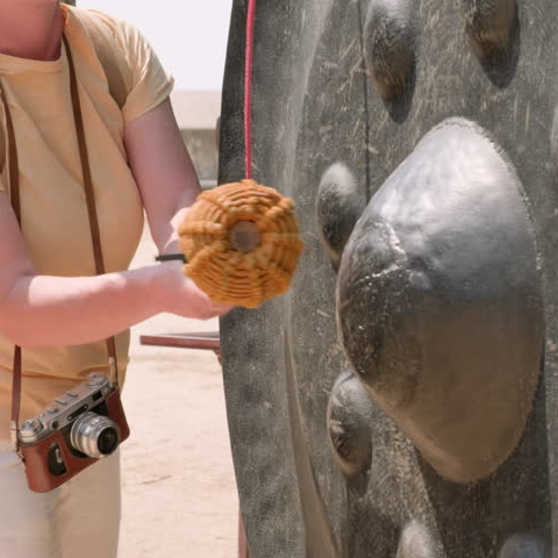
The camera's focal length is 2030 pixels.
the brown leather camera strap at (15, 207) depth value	8.0 ft
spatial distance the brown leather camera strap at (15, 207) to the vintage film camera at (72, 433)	0.9 ft
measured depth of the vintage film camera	8.1 ft
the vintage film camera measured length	0.5 ft
